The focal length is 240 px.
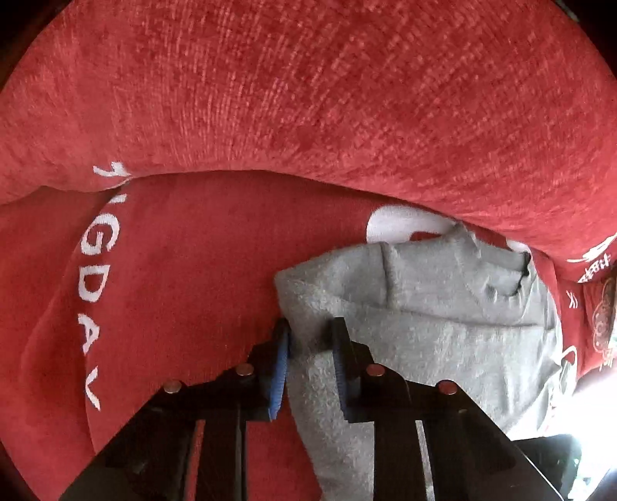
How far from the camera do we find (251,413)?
0.07 metres

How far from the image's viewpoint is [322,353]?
0.393 feet

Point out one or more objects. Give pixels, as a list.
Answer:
- red cover (185,269)
- small grey sweater (443,331)

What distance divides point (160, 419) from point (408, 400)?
0.08 meters

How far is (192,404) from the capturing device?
0.06m

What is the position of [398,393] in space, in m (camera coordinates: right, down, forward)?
(0.031, 0.044, 0.068)

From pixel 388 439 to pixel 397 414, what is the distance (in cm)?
1.1

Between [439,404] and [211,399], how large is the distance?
0.08 metres

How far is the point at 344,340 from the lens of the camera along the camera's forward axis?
105 millimetres

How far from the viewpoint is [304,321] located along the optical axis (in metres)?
0.12

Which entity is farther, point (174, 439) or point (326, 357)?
point (326, 357)

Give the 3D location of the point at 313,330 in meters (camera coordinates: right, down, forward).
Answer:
(0.003, 0.036, 0.123)

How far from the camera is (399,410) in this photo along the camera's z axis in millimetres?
61

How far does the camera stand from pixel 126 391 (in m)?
0.11

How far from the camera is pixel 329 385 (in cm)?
11.4

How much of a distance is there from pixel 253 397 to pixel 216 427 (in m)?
0.02

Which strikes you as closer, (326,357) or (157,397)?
(157,397)
